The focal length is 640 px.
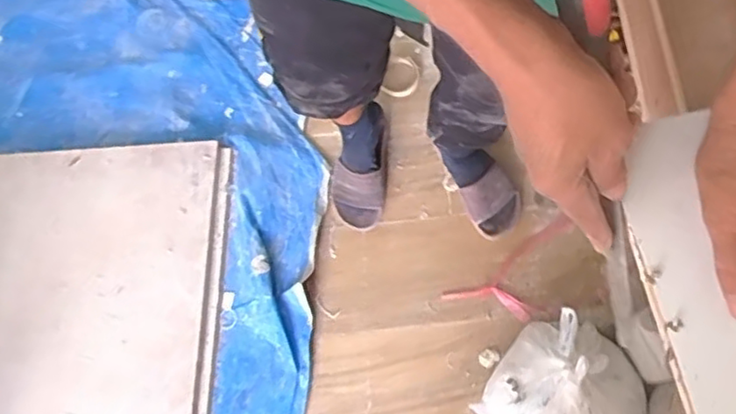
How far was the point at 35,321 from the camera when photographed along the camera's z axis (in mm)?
1276

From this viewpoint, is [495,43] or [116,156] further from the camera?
[116,156]

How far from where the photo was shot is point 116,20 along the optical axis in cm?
147.0

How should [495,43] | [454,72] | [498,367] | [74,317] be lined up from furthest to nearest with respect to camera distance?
1. [74,317]
2. [498,367]
3. [454,72]
4. [495,43]

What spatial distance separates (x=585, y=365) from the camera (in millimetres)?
970

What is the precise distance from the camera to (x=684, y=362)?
0.365 m

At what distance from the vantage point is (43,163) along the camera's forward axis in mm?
1370

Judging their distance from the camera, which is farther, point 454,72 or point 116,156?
point 116,156

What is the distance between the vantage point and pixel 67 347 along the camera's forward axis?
1.256 m

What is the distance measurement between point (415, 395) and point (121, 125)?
788 mm

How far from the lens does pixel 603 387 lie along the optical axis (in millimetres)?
997

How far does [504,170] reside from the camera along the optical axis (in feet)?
3.906

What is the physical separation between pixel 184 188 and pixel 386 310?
1.476 feet

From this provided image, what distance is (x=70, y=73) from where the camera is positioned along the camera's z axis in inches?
56.74

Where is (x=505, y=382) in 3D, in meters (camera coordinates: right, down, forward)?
(0.229, 0.281, 1.051)

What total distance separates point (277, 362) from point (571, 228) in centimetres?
57.9

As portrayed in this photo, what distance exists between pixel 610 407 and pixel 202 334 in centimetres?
70.0

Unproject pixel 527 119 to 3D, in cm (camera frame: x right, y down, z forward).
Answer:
(8.5, -4.6, 32.8)

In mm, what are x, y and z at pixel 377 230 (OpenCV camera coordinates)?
(27, 41, 1243)

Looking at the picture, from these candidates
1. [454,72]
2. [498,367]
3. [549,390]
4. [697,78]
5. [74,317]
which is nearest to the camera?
[697,78]

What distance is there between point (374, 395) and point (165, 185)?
55.8 cm

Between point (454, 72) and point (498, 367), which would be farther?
point (498, 367)

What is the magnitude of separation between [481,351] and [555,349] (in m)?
0.172
